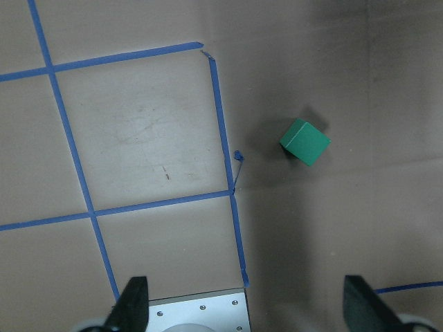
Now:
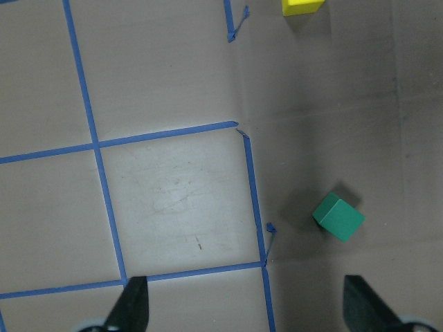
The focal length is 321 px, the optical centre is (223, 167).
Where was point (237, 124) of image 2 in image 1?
[202, 45]
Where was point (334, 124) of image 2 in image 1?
[303, 46]
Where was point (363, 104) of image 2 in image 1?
[333, 24]
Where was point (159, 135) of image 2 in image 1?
[119, 58]
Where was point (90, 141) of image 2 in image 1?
[43, 65]
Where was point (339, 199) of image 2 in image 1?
[306, 122]
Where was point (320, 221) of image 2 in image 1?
[287, 145]
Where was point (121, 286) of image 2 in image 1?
[88, 218]
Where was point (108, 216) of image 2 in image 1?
[69, 147]
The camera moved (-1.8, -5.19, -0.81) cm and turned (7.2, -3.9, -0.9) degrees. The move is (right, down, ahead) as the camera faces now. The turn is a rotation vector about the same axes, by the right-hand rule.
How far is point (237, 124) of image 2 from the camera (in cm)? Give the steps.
Match in image 1: (202, 45)
Lens distortion: small
Corrected for the turn = (202, 45) rotated by (-7.2, 3.9, 0.9) degrees = (226, 89)
Disparity in y = 89 - 124 = -35 px
Pixels from centre = 89 - 167 = -78 px
Depth = (focal length * move down - pixels from centre * move ahead) / disparity = (321 * (-5.19) - (-78) * (-0.81)) / (-35) = (-1665.99 - 63.18) / (-35) = -1729.17 / (-35) = 49.4 cm
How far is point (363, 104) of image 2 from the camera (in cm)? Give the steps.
Match in image 1: (333, 24)
Lens distortion: small
Corrected for the turn = (333, 24) rotated by (-7.2, 3.9, 0.9) degrees = (354, 69)
Disparity in y = 69 - 104 = -35 px
Pixels from centre = 69 - 167 = -98 px
Depth = (focal length * move down - pixels from centre * move ahead) / disparity = (321 * (-5.19) - (-98) * (-0.81)) / (-35) = (-1665.99 - 79.38) / (-35) = -1745.37 / (-35) = 49.9 cm
